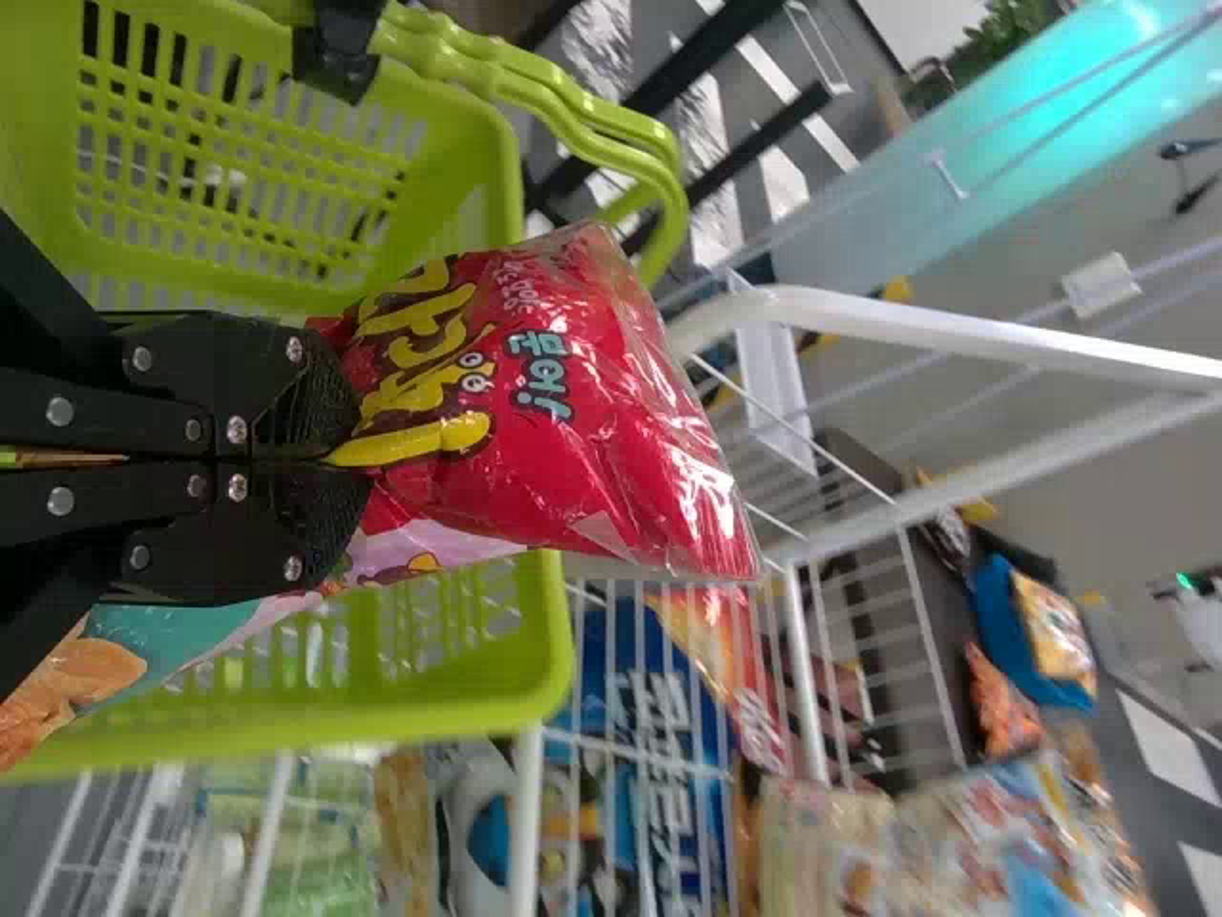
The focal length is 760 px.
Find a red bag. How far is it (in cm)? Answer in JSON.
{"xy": [531, 415], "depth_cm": 19.2}
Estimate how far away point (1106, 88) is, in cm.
165.6
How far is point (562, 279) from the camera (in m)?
0.224
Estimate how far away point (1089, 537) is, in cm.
171.0
